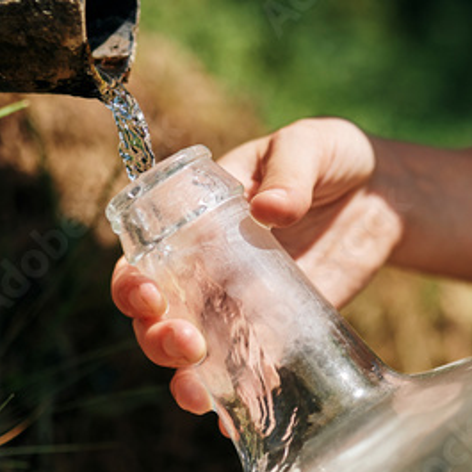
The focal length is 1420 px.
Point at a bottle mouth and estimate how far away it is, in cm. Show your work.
Position in the image: (168, 198)
Opposite edges: (114, 232), (219, 168)
Apparent size = √((219 − 114)² + (232 − 168)²) = 123 px
Real size ≈ 5.5 cm
Distance = focal length × real size ÷ apparent size = 1420 × 5.5 ÷ 123 = 63.5 cm
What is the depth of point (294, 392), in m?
0.652
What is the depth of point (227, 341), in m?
0.641
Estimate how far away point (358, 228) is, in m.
0.905
